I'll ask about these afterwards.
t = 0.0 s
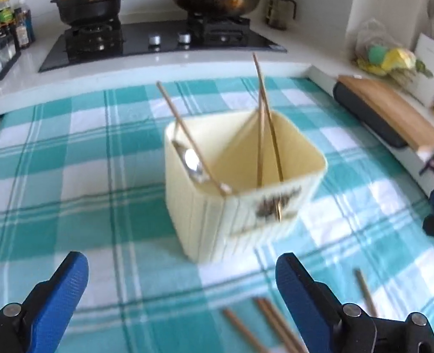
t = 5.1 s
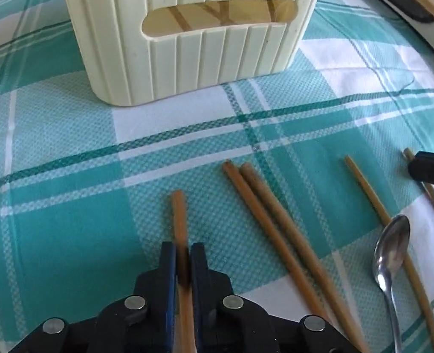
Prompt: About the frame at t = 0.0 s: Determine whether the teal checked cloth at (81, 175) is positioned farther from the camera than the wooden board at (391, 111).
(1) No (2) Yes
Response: 1

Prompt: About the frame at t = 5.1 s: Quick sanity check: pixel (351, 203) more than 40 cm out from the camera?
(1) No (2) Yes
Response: 1

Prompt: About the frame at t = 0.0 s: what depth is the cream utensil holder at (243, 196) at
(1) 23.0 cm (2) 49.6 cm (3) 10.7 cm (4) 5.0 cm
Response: 1

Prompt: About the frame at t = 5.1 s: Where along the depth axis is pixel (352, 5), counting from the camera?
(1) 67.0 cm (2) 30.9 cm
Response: 2

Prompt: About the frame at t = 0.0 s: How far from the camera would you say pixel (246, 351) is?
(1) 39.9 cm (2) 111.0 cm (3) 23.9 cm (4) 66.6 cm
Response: 3

